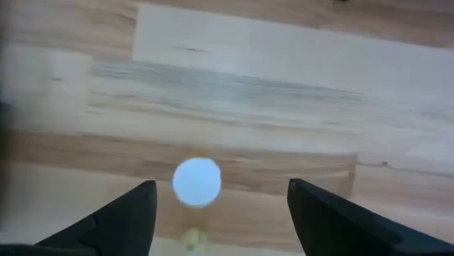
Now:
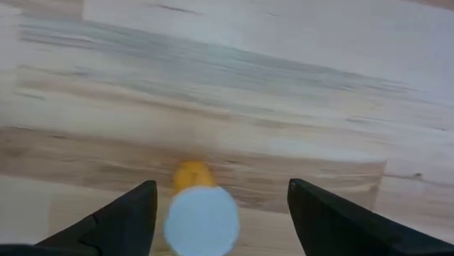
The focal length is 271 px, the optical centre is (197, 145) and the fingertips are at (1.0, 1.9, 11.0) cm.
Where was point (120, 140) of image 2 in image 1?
[159, 142]
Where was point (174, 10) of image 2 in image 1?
[195, 51]
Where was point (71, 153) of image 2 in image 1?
[123, 152]
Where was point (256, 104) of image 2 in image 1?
[256, 113]
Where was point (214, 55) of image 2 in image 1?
[224, 80]
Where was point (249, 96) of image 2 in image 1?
[250, 108]
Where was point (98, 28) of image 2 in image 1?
[143, 65]
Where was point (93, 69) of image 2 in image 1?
[140, 92]
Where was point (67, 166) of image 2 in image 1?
[120, 162]
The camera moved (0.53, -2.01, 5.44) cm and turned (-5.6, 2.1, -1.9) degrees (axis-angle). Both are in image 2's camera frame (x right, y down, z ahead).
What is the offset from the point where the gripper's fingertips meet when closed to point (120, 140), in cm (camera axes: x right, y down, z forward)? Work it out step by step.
Same point in image 1: (159, 142)
Lens distortion: small
Without the rotation = (159, 142) rotated by (5.6, -2.1, 1.9) degrees = (149, 114)
Parallax in x = 149 − 120 = 29 px
Pixels from centre = 149 − 197 = -48 px
Depth = (focal length × move right − pixels from centre × move ahead) / parallax = (271 × 0.53 − (-48) × 5.44) / 29 = (143.63 − (-261.12)) / 29 = 404.75 / 29 = 14.0 cm
Right of the camera = (x − centre x) × depth / focal length = (120 − 197) × 14.0 / 271 = -4.0 cm
Down from the camera = (y − centre y) × depth / focal length = (140 − 145) × 14.0 / 271 = -0.3 cm
Offset = (right, down, depth) − fingertips = (-4.0, -0.3, 14.0) − (1.0, 1.9, 11.0) = (-5.0, -2.2, 3.0) cm
Between the fingers? no
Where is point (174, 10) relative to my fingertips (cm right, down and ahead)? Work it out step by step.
Same point in image 1: (195, 51)
Lens distortion: small, but there's too little parallax to triangulate reliably
Depth by eye ≈ 13.7 cm
Right of the camera = (x − centre x) × depth / focal length = (174 − 197) × 13.7 / 271 = -1.2 cm
Down from the camera = (y − centre y) × depth / focal length = (10 − 145) × 13.7 / 271 = -6.8 cm
Offset = (right, down, depth) − fingertips = (-1.2, -6.8, 13.7) − (1.0, 1.9, 11.0) = (-2.2, -8.7, 2.7) cm
Between the fingers? no
